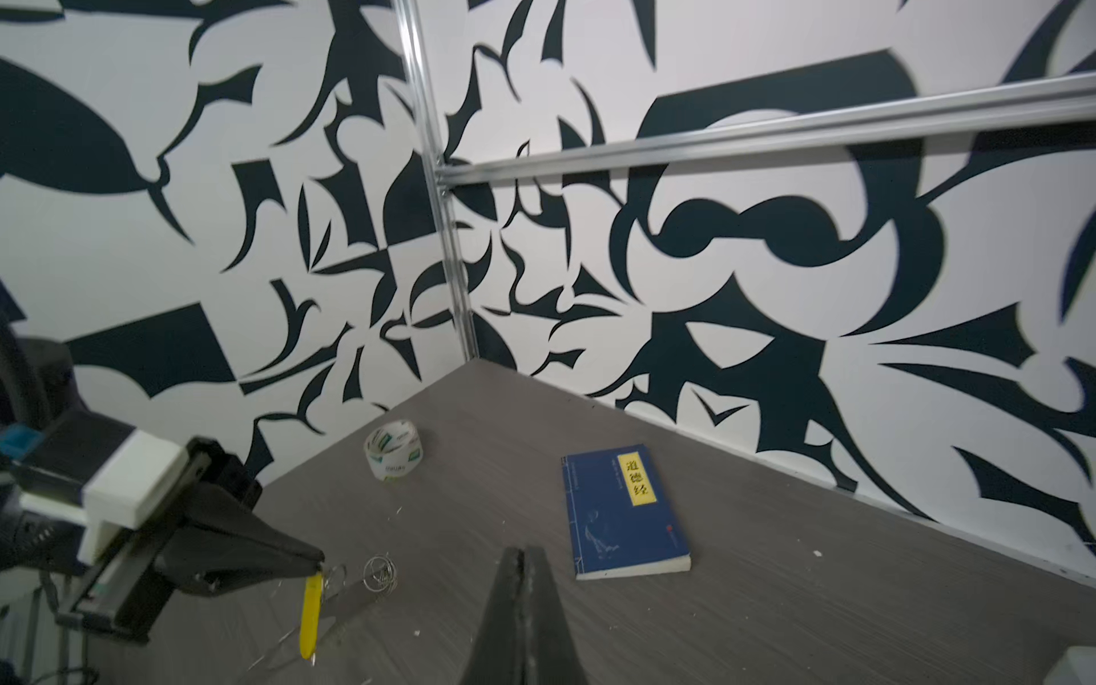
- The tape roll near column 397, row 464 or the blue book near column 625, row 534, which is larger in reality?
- the blue book
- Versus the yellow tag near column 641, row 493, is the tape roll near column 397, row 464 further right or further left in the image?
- left
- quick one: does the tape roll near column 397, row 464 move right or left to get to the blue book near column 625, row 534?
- right
